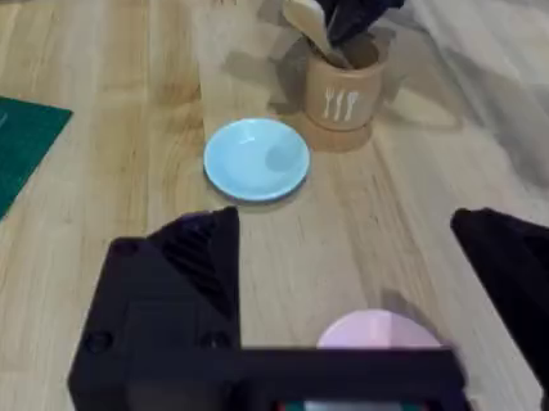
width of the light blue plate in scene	78 millimetres
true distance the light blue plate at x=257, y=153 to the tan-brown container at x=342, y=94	78 millimetres
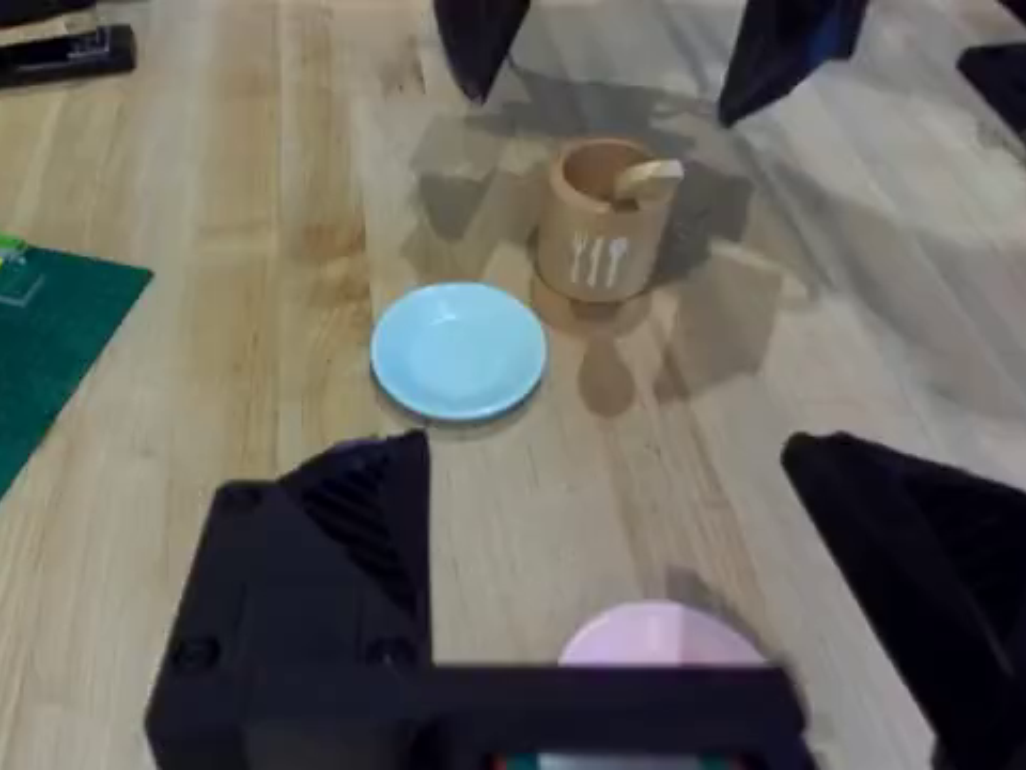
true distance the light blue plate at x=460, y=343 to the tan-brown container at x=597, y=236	78 millimetres
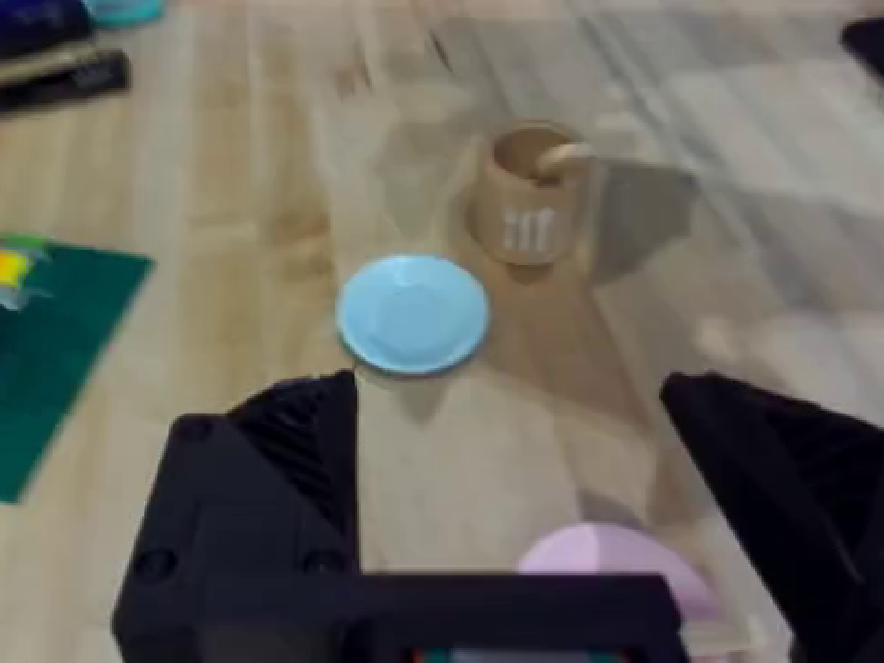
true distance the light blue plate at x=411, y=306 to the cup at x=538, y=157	110 millimetres
